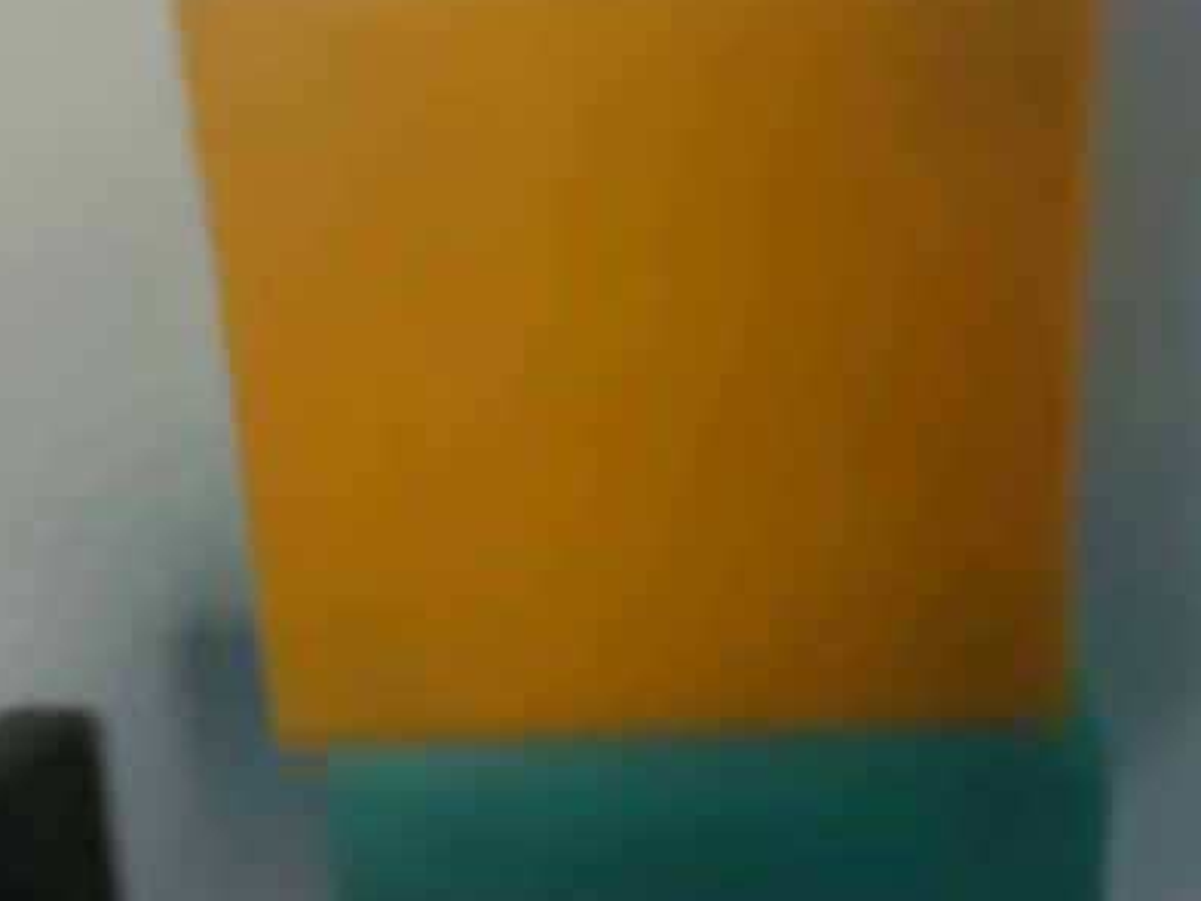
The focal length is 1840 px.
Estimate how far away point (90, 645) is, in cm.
13.9
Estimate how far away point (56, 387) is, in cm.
13.5
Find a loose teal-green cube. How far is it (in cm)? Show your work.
Position in the image: (715, 893)
Edge pixels: (335, 887), (1101, 887)
Size in pixels = 1101 - 335 = 766 px
Physical size ≈ 4.2 cm
Depth = focal length × physical size / size in pixels = 1840 × 4.2 / 766 = 10.1 cm
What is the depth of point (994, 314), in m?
0.09
